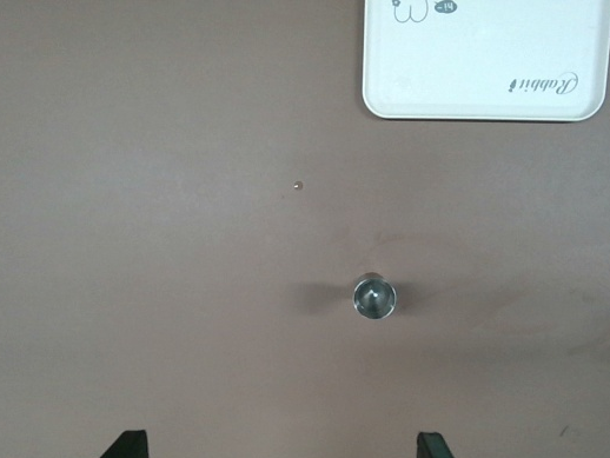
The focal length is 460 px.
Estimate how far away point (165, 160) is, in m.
0.615
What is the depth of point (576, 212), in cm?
60.8
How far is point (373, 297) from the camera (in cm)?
52.0
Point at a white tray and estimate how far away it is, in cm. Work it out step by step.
Location: (489, 59)
Edges: (364, 60), (608, 60)
Apparent span = 608 - 364 = 244 px
Real span ≈ 31.1 cm
Distance = focal length · real span / apparent span = 460 · 31.1 / 244 = 58.6 cm
